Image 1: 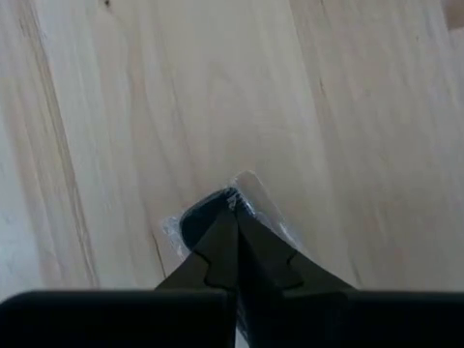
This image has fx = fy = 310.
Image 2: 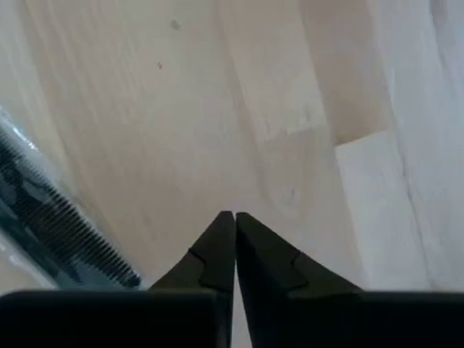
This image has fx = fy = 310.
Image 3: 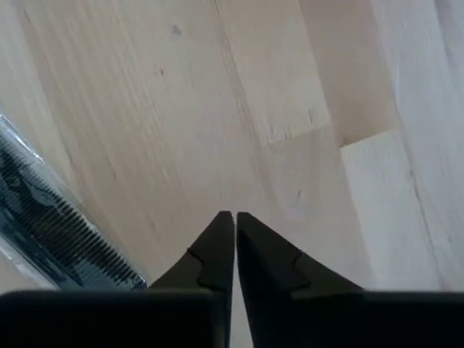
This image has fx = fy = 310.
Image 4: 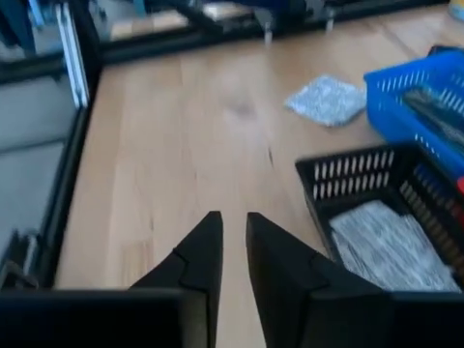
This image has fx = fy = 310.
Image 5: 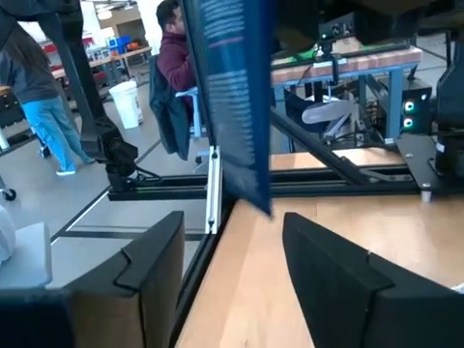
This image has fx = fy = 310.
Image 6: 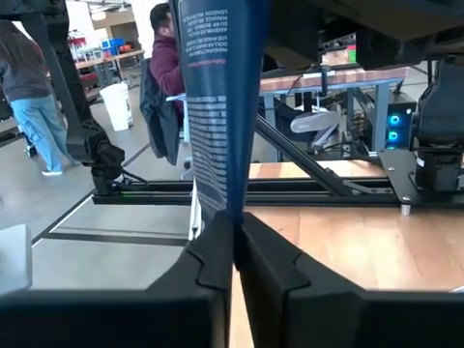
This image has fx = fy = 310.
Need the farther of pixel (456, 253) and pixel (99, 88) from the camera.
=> pixel (99, 88)
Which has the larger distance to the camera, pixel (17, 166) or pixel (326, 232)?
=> pixel (17, 166)
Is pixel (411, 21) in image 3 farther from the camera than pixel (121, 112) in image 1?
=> yes
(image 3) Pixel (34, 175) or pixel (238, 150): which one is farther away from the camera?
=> pixel (238, 150)
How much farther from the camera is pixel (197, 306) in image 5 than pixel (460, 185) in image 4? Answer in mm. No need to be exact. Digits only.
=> 130
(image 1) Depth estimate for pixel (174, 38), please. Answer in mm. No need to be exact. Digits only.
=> 113
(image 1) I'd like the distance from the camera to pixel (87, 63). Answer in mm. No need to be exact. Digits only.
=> 116
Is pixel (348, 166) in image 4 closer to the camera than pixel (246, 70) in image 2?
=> no
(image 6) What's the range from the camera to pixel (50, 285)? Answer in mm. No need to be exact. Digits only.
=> 1654
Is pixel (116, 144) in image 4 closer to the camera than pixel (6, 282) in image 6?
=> yes
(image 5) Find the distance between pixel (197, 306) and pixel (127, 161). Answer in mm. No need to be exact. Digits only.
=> 370
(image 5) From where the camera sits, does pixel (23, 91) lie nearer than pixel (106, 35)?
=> yes
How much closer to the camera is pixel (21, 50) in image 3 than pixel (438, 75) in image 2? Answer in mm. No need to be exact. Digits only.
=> 79
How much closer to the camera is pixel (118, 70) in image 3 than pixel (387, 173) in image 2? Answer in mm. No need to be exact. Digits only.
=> 54
